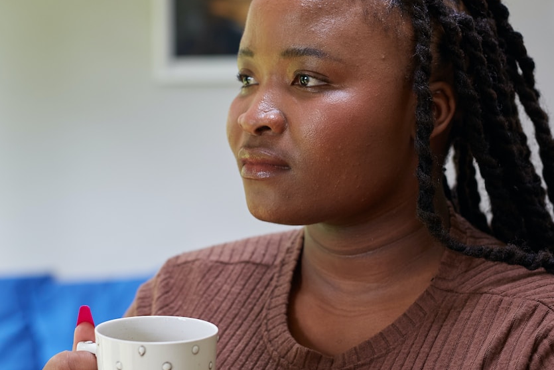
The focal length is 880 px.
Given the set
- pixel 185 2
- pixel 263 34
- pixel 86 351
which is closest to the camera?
pixel 86 351

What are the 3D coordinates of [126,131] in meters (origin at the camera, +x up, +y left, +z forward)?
(0.19, 0.54, 3.16)

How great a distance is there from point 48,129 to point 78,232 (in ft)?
1.29

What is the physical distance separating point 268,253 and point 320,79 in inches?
10.1

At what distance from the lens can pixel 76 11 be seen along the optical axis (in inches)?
123

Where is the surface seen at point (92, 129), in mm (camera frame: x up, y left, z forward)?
(200, 667, 3154)

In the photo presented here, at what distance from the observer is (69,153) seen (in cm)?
316

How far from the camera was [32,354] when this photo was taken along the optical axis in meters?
2.86

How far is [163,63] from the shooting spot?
3122 millimetres

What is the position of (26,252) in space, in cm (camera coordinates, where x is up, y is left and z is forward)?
(-25, 92, 319)

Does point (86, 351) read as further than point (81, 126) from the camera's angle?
No

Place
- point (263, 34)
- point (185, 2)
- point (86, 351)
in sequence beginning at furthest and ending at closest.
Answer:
point (185, 2), point (263, 34), point (86, 351)

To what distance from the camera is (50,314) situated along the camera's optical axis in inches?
114

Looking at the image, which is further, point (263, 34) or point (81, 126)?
point (81, 126)

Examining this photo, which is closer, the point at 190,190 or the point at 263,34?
the point at 263,34

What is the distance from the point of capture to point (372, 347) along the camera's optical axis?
83cm

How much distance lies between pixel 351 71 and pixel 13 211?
257cm

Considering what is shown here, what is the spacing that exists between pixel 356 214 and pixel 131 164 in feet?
7.85

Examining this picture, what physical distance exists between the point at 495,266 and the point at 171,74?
2.38 m

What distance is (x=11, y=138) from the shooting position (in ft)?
10.3

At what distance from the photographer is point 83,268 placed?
321 cm

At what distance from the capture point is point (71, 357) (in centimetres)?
71

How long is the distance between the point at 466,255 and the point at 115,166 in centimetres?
244
